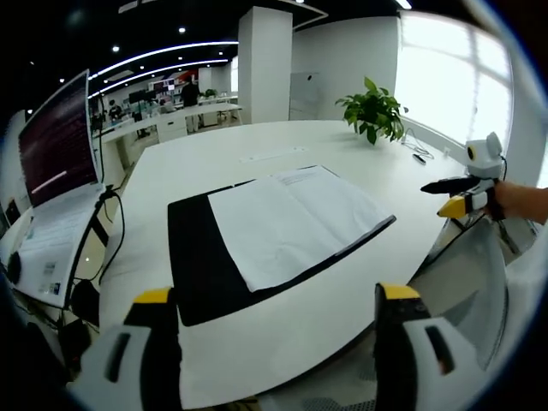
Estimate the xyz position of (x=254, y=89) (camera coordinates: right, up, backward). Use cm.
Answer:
(-33.4, 180.2, -238.0)

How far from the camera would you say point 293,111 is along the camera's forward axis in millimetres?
3514

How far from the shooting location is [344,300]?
22.9 cm

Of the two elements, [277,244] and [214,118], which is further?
[214,118]

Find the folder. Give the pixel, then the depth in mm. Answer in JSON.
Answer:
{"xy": [282, 223], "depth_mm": 356}

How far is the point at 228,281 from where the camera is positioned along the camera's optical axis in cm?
25.6

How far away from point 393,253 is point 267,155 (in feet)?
1.729

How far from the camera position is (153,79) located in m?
4.251

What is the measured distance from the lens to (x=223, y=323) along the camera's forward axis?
201mm

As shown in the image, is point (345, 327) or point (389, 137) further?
point (389, 137)

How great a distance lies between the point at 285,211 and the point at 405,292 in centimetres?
31.5

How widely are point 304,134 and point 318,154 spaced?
0.983 ft

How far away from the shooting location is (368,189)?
0.481m

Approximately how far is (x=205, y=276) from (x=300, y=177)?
351 millimetres

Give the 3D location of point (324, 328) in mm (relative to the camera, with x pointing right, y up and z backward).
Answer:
(66, -167, -197)

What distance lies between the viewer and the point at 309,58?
2.604 metres

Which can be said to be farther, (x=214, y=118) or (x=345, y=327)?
(x=214, y=118)

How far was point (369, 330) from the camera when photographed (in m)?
0.188

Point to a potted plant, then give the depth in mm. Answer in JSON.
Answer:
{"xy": [372, 112], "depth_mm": 740}
